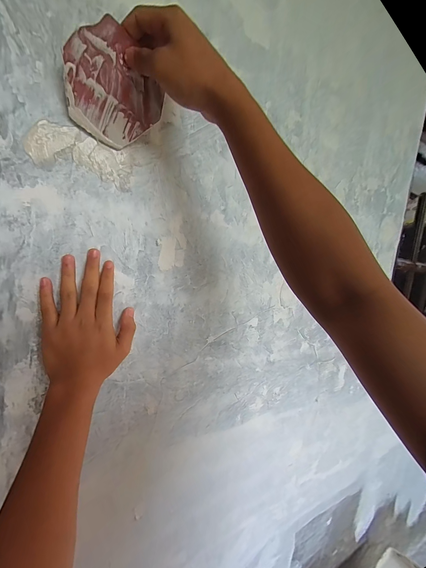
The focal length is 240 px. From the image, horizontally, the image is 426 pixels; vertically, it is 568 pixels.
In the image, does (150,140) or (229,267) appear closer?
(150,140)

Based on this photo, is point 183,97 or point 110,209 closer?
point 183,97

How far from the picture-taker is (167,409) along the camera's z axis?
1.349 feet

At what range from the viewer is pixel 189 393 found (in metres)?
0.43

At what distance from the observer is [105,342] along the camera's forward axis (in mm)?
314

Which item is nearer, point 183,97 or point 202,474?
point 183,97

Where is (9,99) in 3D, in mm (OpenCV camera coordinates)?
(-209, -189, 250)

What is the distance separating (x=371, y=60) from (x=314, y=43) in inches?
6.99

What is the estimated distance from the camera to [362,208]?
57.6 cm

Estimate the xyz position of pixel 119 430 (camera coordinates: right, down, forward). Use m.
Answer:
(-0.144, 0.225, 0.375)

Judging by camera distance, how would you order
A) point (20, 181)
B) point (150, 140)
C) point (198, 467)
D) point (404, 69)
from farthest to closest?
point (404, 69), point (198, 467), point (150, 140), point (20, 181)

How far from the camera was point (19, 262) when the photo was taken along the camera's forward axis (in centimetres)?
28.0

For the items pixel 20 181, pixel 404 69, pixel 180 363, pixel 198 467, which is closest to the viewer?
pixel 20 181

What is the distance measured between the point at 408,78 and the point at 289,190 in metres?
0.58

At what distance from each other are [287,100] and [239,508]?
82.5 cm

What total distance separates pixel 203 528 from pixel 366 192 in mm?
817

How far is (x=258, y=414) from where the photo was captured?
52.2 cm

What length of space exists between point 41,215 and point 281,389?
541mm

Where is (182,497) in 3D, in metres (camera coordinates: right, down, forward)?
(-0.059, 0.409, 0.467)

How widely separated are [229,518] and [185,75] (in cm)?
77.1

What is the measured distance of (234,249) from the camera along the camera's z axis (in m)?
0.42

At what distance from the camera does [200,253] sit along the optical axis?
1.283 ft

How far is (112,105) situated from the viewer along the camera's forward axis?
0.905 ft
